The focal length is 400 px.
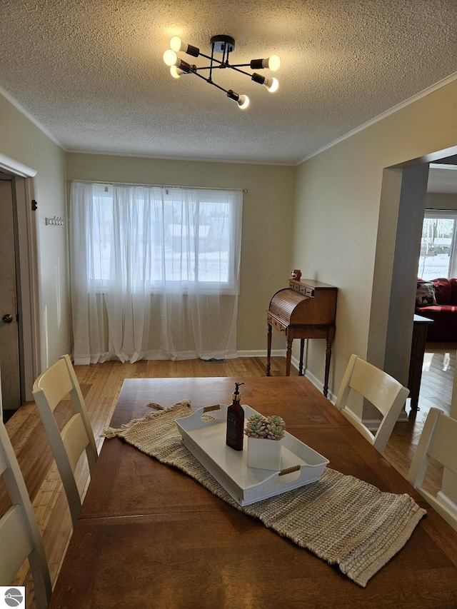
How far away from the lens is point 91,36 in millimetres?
1916

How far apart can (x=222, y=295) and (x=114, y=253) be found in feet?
4.59

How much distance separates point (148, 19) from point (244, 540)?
201cm

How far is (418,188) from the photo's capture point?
3.37 meters

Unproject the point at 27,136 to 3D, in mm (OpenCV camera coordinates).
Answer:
(-1617, -1356, 3250)

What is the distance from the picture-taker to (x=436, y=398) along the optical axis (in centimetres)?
397

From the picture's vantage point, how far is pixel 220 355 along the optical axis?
5.18m

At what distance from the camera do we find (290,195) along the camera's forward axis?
16.7ft

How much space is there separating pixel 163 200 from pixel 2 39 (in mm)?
2837

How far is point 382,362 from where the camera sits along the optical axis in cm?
326

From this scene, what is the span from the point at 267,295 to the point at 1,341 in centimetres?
306

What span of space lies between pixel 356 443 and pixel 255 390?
0.58 m

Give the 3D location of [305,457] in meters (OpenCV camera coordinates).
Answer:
(0.26, 0.51, 1.34)

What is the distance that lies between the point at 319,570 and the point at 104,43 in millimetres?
2314

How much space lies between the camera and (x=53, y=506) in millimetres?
2252

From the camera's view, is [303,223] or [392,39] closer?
[392,39]

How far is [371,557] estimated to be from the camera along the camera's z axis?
969 mm

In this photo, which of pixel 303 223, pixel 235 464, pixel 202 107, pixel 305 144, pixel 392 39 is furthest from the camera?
pixel 303 223

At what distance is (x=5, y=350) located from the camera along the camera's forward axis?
3543 mm

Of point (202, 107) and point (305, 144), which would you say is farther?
point (305, 144)

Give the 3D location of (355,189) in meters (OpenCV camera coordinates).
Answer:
(1.08, -0.98, 3.44)

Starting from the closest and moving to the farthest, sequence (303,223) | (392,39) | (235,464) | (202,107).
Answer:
(235,464), (392,39), (202,107), (303,223)

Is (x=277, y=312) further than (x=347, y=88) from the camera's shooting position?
Yes
